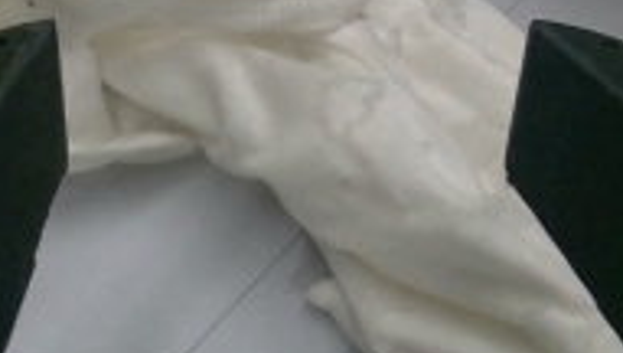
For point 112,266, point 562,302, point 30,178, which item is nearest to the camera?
point 30,178

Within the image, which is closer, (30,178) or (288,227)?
(30,178)

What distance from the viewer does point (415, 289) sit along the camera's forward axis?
0.165 m

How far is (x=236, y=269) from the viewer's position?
0.191 meters

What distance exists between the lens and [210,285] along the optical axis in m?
0.188

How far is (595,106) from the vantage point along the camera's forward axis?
0.096 m

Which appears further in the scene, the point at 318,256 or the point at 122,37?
the point at 318,256

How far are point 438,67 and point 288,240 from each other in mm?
71

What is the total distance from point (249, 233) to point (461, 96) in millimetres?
78

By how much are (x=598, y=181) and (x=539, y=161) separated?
0.53 inches

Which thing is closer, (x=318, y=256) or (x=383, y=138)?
(x=383, y=138)

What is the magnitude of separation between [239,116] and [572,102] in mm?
85

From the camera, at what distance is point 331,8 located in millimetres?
169

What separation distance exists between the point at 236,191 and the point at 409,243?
0.199 ft

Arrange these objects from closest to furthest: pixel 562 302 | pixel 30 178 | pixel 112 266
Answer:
pixel 30 178 < pixel 562 302 < pixel 112 266

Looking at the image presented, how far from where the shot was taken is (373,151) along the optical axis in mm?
157

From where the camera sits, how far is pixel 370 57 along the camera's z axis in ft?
0.568

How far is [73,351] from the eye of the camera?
17.2 centimetres

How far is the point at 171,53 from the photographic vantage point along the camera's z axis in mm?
170

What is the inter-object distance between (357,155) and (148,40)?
5.9 centimetres

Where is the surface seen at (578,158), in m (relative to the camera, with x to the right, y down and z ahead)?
(0.036, -0.003, 0.100)

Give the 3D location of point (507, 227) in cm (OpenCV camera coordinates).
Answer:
(4.0, 1.0, 15.3)

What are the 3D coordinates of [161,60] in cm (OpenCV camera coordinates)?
(-3.7, -2.9, 17.1)
